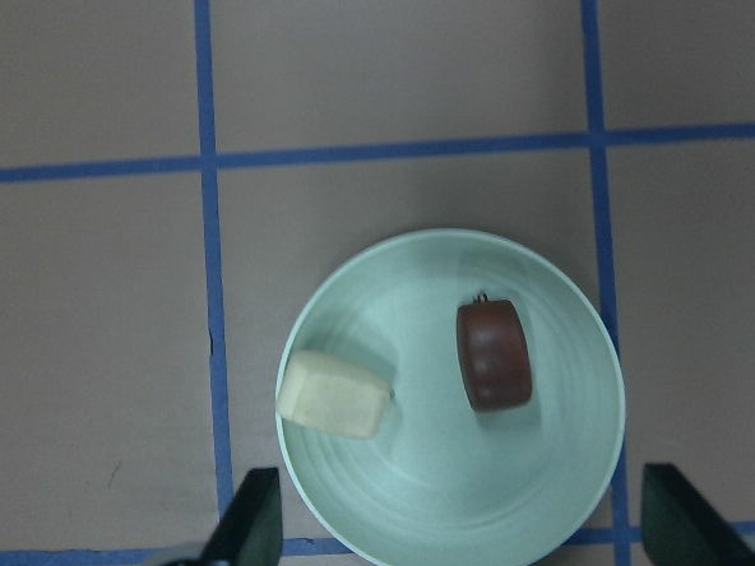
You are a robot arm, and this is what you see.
1. With x increasing to the right across the image, is the x-coordinate of the brown bun near x=495, y=353 greater than that of the cream bun near x=334, y=397?
Yes
2. If this photo were rotated 90 degrees counterclockwise, would the brown bun near x=495, y=353 end up below or above the cream bun near x=334, y=397?
Above
